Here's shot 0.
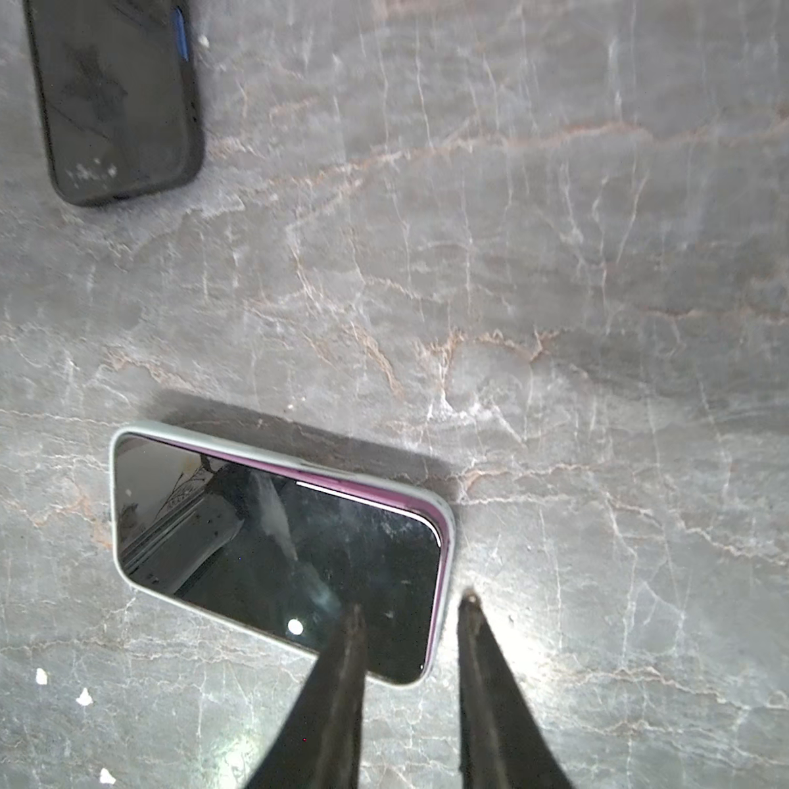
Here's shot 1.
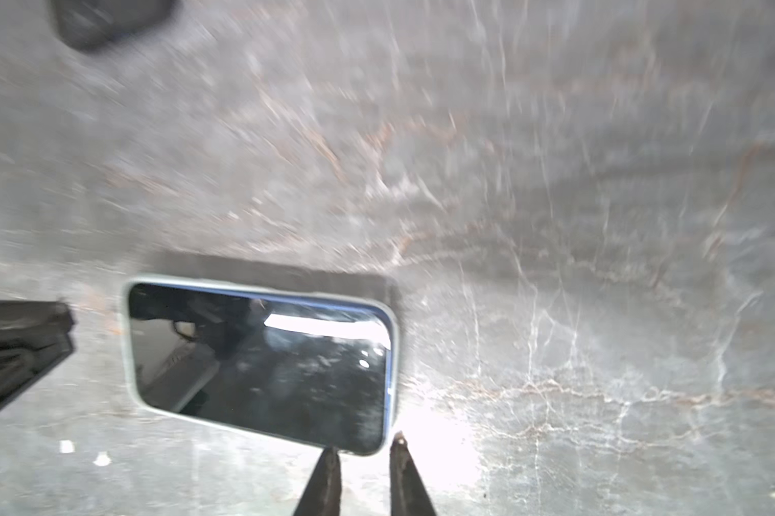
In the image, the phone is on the left.
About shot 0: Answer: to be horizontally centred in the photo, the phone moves right.
